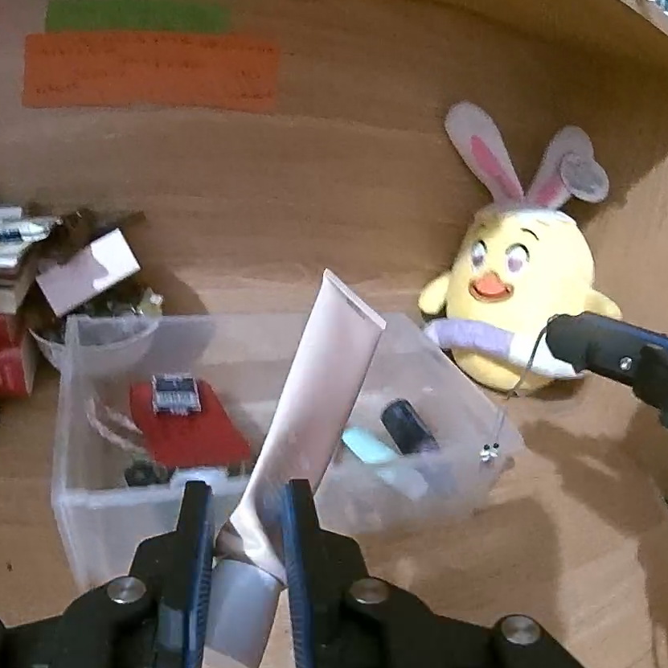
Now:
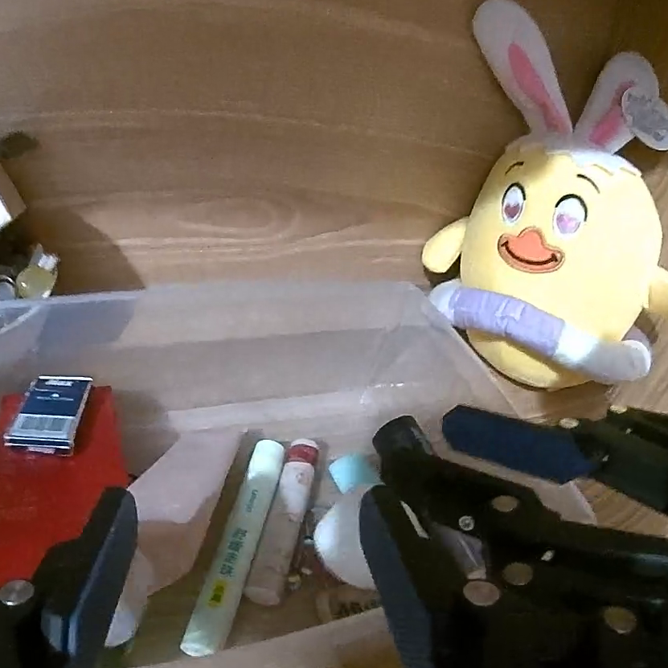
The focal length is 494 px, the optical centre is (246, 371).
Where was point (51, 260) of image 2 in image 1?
[159, 299]
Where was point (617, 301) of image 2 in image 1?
hidden
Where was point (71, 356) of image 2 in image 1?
[179, 358]
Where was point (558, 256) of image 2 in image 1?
[509, 289]
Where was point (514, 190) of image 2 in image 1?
[478, 246]
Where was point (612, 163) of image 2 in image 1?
[550, 217]
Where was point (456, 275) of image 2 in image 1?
[443, 314]
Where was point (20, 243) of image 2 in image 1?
[137, 286]
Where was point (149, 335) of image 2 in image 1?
[225, 351]
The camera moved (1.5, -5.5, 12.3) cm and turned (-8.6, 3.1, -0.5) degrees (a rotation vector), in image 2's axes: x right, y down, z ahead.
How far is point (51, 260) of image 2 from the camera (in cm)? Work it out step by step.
Same point in image 1: (159, 299)
Lens distortion: too large to triangulate
Estimated depth: about 24.9 cm
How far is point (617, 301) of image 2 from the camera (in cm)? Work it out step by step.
Same point in image 1: hidden, so can't triangulate
Estimated depth: about 24.4 cm
